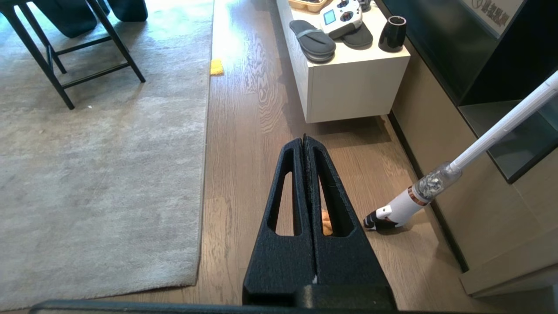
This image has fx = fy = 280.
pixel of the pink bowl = not in the image
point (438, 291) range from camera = 0.90 metres
